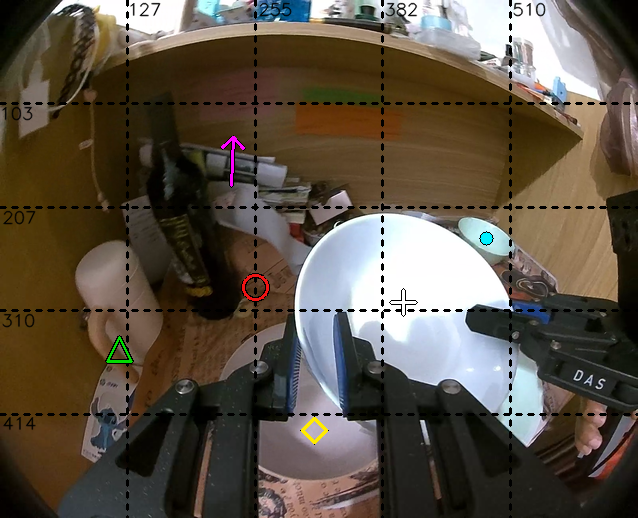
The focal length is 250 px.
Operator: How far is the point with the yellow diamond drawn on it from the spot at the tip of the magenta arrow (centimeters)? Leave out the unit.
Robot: 46.2
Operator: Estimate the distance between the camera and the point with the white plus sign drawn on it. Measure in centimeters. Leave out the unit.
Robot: 16.1
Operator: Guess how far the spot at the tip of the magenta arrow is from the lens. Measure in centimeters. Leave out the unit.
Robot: 39.5
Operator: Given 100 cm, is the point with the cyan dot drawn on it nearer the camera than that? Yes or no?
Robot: yes
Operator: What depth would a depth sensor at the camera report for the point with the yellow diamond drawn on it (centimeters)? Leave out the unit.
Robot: 18.6
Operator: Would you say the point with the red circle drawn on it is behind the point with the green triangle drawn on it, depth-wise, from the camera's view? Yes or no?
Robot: yes
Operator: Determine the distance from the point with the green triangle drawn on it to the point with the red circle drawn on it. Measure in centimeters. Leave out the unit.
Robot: 20.9
